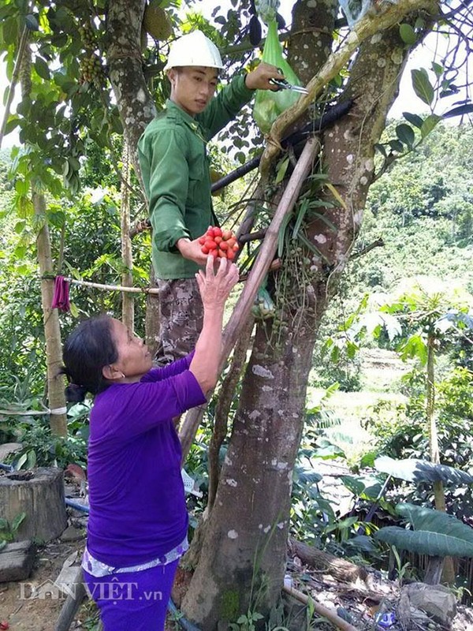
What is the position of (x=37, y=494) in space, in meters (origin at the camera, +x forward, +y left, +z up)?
(2.49, 0.96, -0.86)

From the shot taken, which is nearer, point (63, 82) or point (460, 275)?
point (63, 82)

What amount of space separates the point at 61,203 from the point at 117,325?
460 centimetres

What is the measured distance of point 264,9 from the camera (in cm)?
148

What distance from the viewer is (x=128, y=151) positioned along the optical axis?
229cm

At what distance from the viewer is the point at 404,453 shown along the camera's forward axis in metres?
4.99

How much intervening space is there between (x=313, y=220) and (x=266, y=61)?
0.48 m

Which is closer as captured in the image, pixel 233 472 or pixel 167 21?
pixel 233 472

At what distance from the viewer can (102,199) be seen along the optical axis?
16.1 feet

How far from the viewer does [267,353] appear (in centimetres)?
163

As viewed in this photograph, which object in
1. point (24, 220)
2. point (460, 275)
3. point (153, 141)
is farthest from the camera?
point (460, 275)

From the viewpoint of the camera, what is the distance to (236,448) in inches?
66.2

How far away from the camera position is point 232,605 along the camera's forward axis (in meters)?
1.63

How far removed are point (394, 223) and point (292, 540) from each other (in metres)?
24.2

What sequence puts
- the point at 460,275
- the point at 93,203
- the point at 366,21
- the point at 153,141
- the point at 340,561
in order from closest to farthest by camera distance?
the point at 366,21, the point at 153,141, the point at 340,561, the point at 93,203, the point at 460,275

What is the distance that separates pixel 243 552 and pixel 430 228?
81.2 ft

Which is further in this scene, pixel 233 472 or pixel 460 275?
pixel 460 275

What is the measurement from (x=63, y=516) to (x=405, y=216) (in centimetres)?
2518

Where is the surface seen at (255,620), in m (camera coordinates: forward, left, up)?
(1.60, -0.06, -0.94)

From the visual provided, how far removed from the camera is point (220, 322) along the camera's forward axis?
3.70 ft

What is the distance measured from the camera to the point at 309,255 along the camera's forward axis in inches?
61.4

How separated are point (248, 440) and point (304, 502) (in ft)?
4.57

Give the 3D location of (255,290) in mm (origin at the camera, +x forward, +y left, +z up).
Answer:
(1409, -53, 68)
